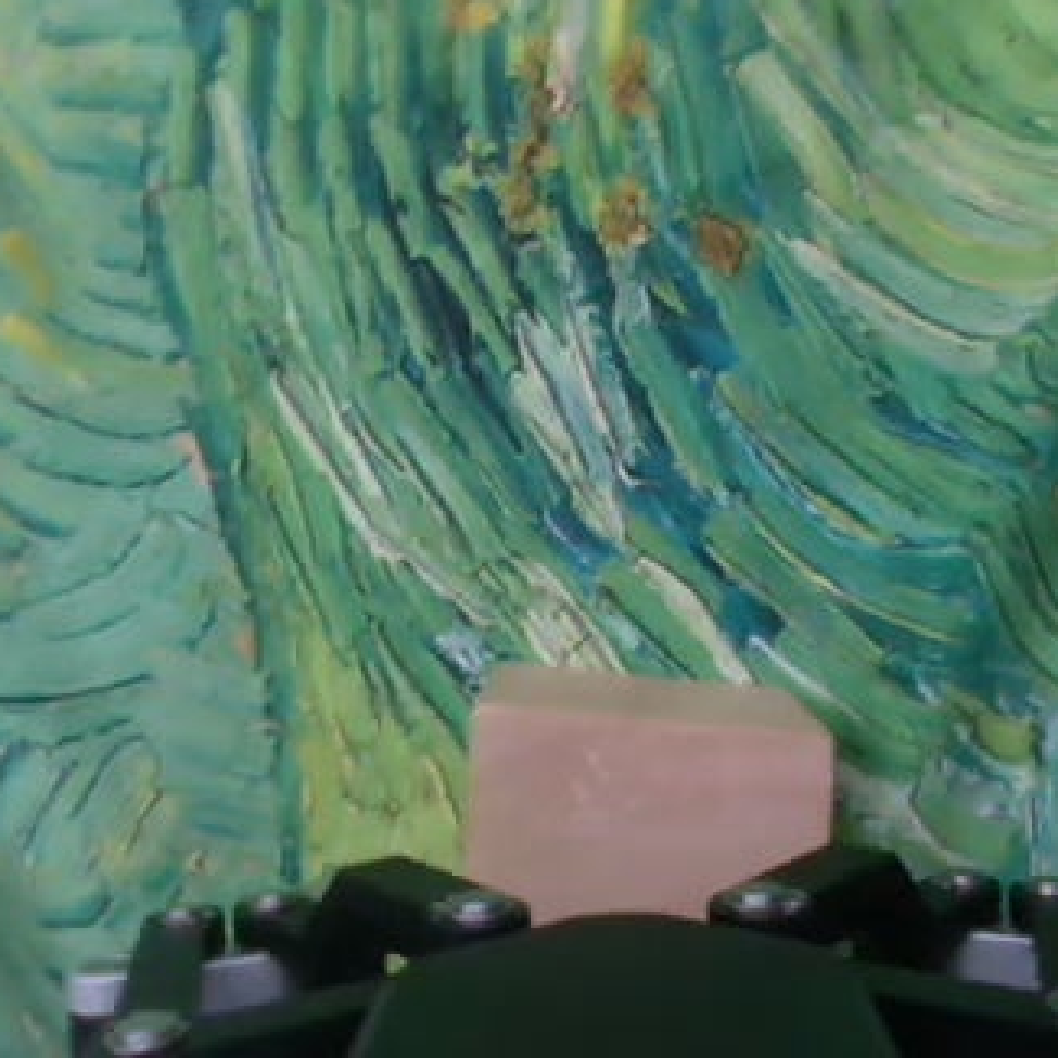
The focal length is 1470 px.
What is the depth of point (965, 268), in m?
0.292
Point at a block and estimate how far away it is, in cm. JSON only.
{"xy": [652, 782], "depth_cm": 23.0}
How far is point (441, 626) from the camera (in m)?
0.286
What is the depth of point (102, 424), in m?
0.283
